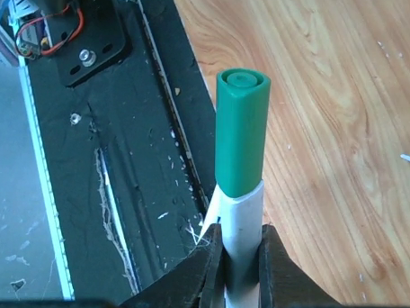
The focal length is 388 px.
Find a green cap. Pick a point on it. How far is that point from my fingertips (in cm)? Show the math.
Where the fingertips would meet: at (245, 235), depth ≈ 14.9 cm
Green cap: at (243, 142), depth ≈ 8.9 cm
Forward = object depth − fingertip depth = 8.9 − 14.9 = -6.0 cm
Right of the fingertips ≈ 0.2 cm
Down from the fingertips ≈ -2.9 cm
Total distance = √(forward² + right² + down²) = √((-6.0)² + 0.2² + (-2.9)²) = 6.7 cm
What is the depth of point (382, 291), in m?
0.216
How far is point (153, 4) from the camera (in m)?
0.323
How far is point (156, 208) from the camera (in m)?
0.279
